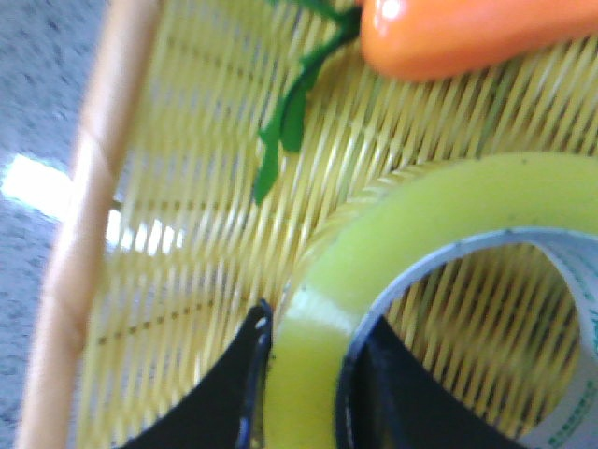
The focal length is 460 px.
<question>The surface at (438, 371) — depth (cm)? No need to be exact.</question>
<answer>19 cm</answer>
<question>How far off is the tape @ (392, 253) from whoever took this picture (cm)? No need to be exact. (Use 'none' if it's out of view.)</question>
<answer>9 cm</answer>
